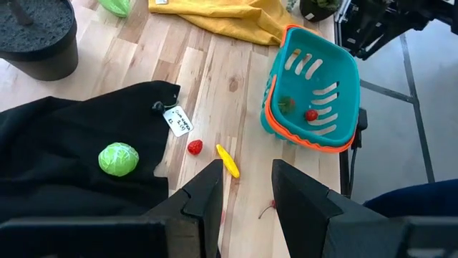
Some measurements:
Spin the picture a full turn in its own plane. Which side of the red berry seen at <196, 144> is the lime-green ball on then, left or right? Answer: left
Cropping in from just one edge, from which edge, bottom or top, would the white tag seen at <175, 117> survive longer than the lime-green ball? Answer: bottom
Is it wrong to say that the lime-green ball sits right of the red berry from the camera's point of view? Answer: yes
